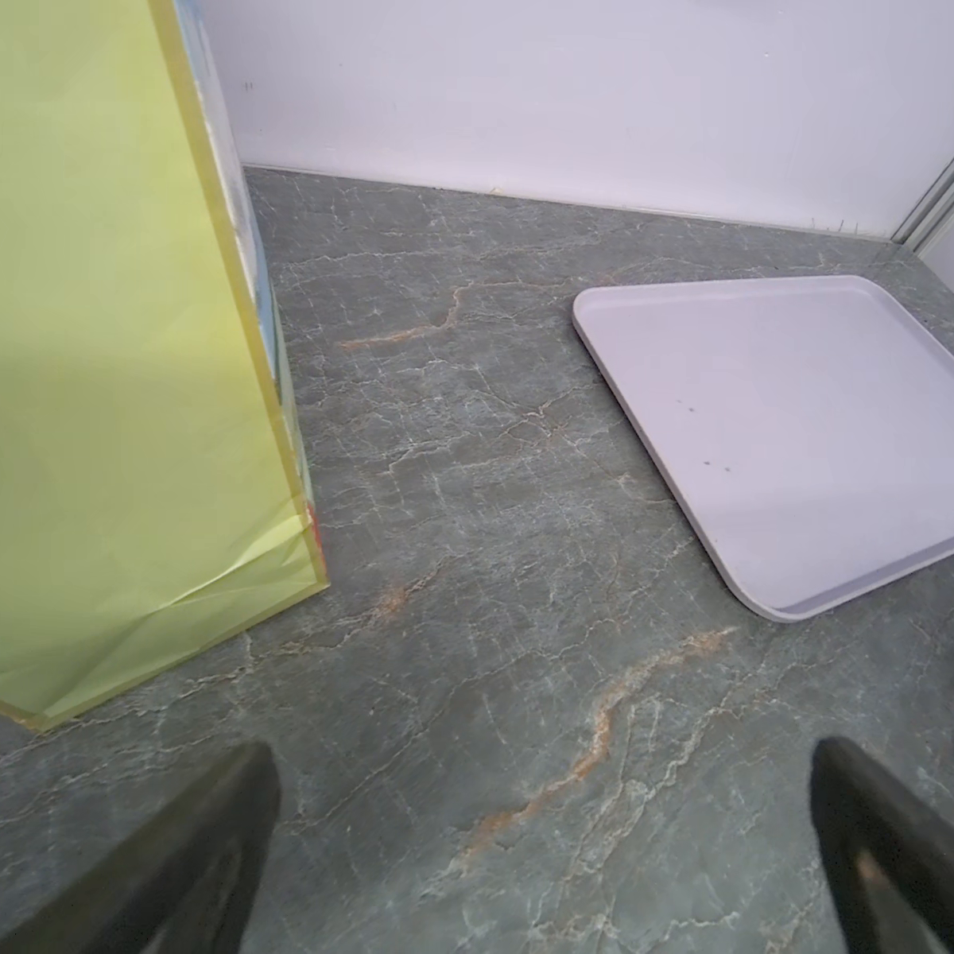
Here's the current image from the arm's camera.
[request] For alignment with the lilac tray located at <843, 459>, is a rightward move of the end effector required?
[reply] yes
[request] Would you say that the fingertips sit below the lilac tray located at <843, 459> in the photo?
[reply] yes
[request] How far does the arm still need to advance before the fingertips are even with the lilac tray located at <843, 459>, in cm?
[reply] ~30 centimetres
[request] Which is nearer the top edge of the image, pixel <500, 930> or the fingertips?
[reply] the fingertips
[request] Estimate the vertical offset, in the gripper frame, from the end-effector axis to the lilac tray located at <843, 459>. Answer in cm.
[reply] down: 9 centimetres
